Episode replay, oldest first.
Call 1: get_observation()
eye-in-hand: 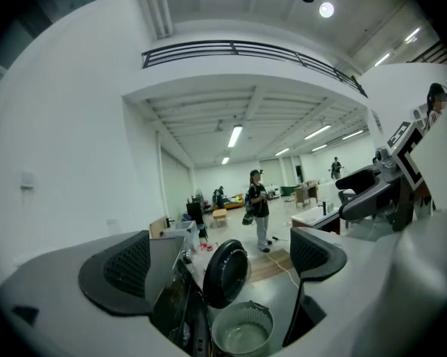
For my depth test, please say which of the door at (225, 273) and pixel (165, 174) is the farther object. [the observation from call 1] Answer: Pixel (165, 174).
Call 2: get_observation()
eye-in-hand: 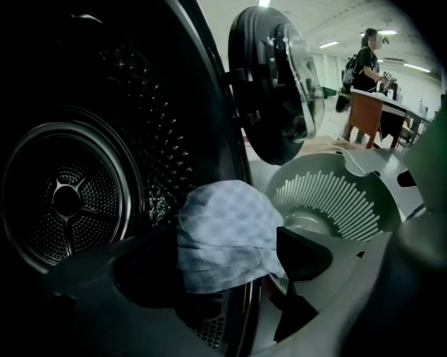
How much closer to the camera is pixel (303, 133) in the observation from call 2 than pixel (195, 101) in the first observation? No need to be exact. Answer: 1.6 m.
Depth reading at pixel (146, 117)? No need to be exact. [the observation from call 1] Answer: 1.6 m.
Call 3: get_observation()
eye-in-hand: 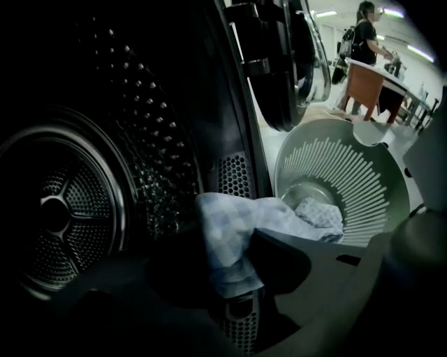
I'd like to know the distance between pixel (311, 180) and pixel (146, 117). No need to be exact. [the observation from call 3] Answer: 0.6 m.
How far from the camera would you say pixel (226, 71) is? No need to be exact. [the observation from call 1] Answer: 1.1 m.
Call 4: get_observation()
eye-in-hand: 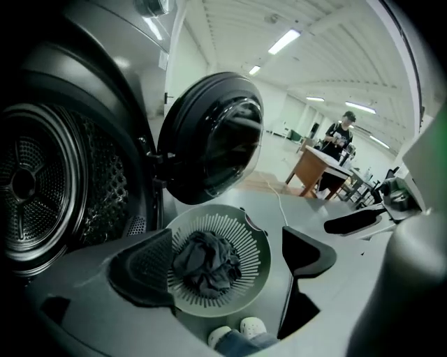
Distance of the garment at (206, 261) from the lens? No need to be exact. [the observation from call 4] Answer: 0.3 m.
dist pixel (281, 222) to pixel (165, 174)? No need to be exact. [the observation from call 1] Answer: 3.4 m.
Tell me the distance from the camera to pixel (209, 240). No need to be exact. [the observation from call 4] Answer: 0.4 m.
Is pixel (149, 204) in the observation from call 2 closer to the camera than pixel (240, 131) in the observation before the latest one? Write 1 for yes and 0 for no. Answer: 0
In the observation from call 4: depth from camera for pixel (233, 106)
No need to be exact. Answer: 0.2 m.
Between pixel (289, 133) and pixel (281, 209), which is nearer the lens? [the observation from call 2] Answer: Pixel (289, 133).
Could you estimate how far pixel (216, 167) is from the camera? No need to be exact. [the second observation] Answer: 0.2 m.
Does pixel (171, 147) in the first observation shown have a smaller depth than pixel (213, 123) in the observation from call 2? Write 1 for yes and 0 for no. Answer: 0
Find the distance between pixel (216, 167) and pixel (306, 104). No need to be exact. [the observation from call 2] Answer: 0.2 m.
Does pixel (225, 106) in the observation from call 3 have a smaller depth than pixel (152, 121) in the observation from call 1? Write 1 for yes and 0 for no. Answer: 1
